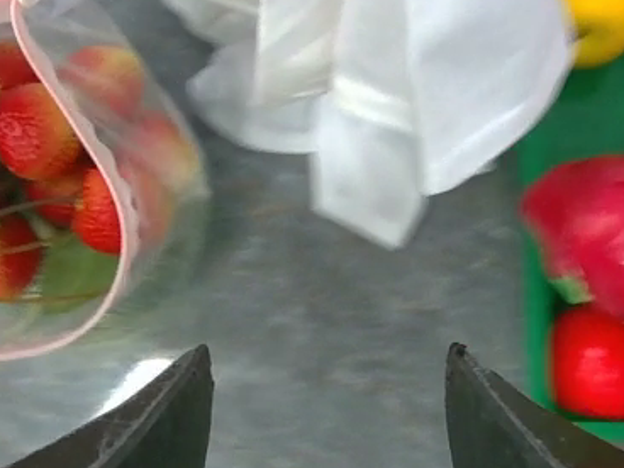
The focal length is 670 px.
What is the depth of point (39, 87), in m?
0.254
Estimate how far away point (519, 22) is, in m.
0.212
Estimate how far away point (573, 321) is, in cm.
42.8
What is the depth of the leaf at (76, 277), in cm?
28.0
